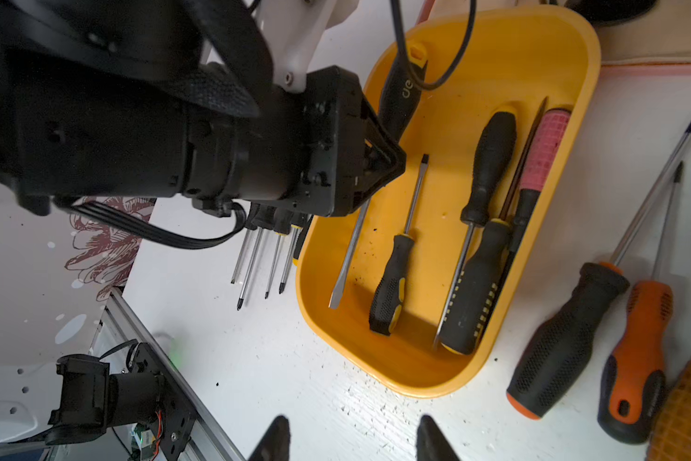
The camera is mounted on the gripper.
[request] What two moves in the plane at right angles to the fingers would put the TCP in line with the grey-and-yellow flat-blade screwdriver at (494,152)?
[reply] 10.7 cm to the right, then 4.5 cm up
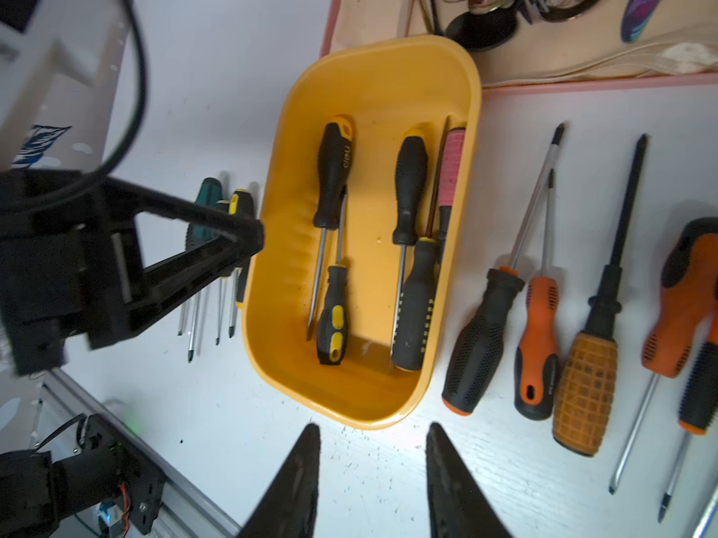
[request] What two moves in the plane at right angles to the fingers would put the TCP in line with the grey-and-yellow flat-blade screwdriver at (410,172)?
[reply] 3.2 cm to the right, then 4.3 cm up
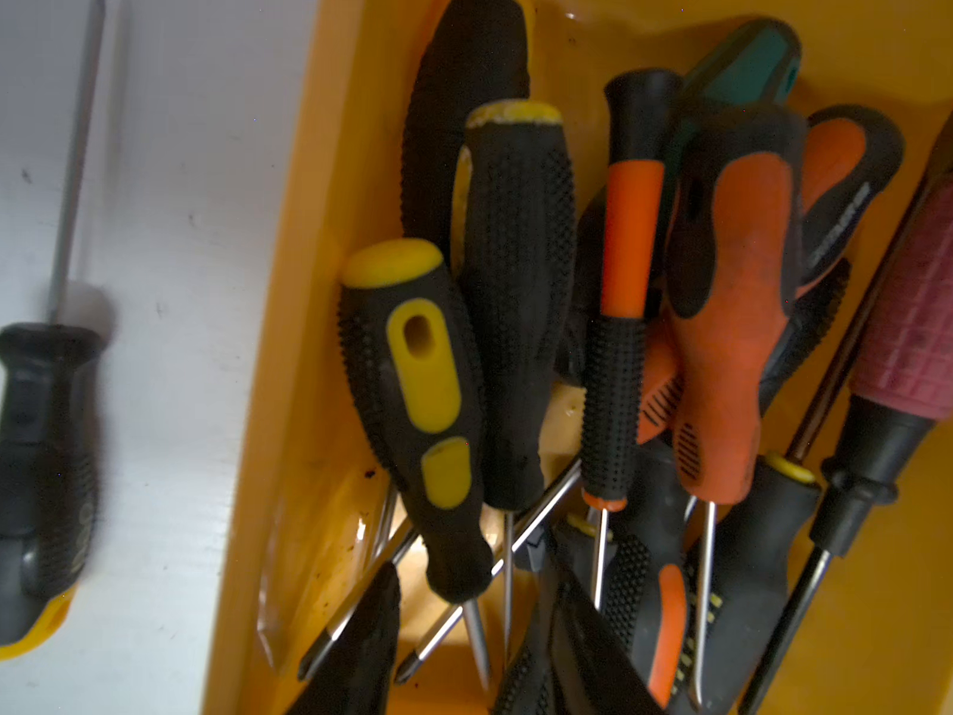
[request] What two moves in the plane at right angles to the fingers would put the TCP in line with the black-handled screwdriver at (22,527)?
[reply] 10.3 cm to the left, then 1.2 cm up
